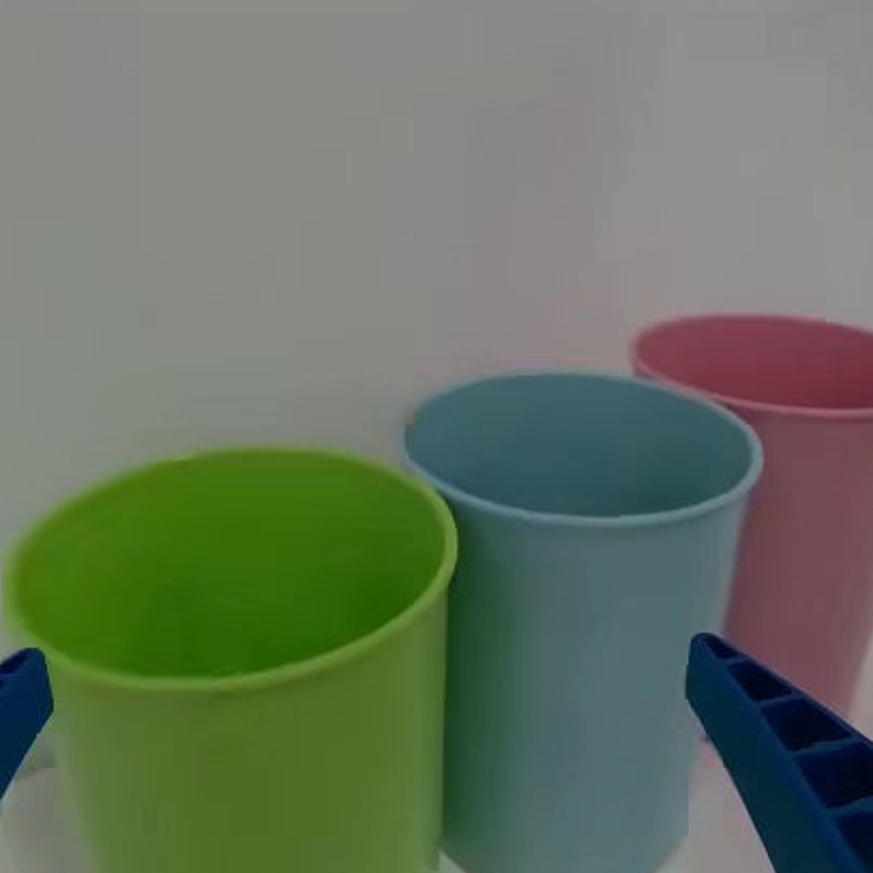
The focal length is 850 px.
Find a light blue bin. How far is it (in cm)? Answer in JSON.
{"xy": [582, 618], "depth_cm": 33.7}
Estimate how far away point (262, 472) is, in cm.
38.8
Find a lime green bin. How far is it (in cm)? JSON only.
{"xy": [252, 749], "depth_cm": 25.5}
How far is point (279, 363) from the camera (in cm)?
49.6
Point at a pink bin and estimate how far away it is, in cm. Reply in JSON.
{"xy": [798, 492], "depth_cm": 42.3}
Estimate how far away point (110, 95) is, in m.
0.407
